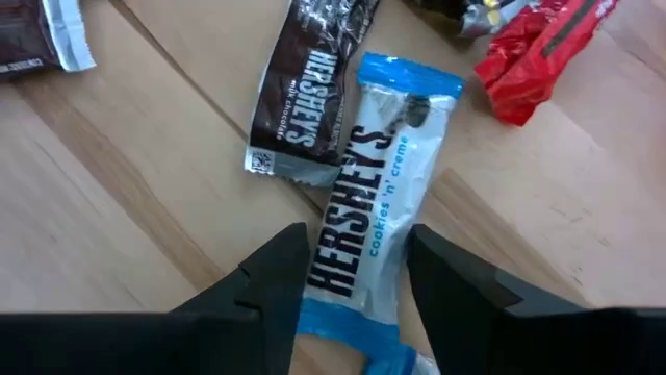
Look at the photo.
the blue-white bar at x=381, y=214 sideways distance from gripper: right 0.4 cm
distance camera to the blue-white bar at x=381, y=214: 9.7 cm
